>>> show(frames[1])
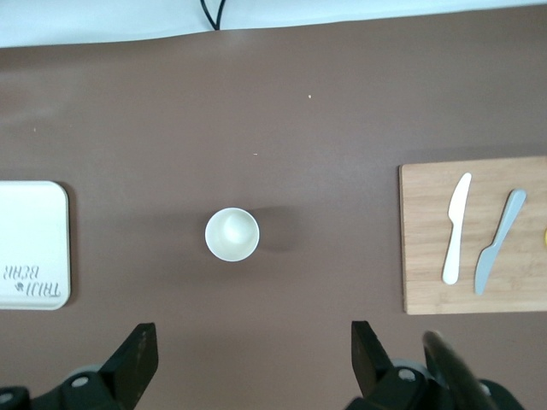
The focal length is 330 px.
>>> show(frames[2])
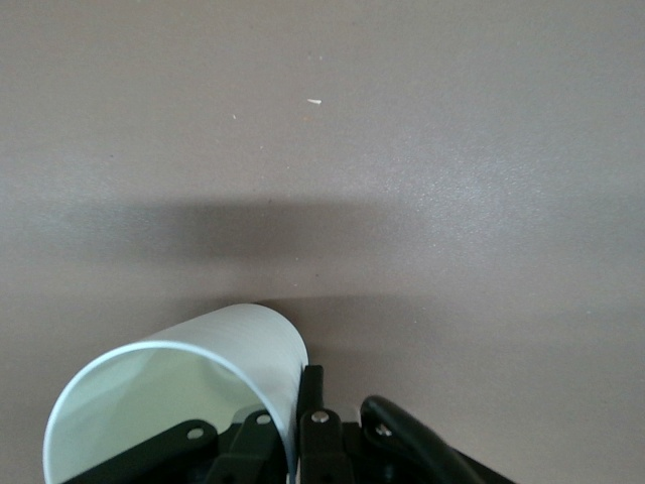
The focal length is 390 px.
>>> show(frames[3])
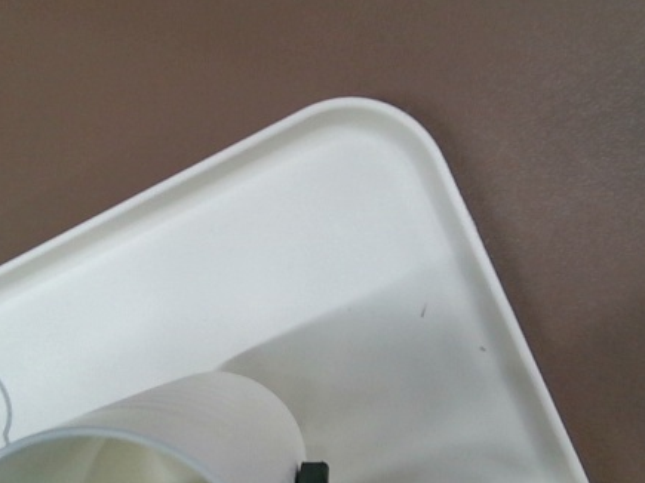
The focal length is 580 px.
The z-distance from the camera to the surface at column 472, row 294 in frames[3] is 7.4 inches.
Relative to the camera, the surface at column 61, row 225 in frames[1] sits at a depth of 22.1 inches.
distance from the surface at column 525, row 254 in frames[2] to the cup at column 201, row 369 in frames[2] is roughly 6.4 inches
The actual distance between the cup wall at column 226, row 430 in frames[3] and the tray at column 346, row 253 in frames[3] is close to 3.2 inches.
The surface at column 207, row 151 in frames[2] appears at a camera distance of 7.4 inches.
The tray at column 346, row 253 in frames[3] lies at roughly 7.7 inches from the camera.
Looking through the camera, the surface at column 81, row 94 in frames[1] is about 21.8 inches away.
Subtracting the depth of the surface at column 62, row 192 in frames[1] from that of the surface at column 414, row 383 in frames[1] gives -17.9 inches.
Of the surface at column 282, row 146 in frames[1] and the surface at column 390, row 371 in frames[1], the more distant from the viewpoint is the surface at column 282, row 146 in frames[1].
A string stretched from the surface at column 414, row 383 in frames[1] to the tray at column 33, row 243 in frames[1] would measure 25.9 inches.
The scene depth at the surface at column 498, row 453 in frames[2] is 7.5 inches.
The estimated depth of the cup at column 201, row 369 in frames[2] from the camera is 7.3 inches.
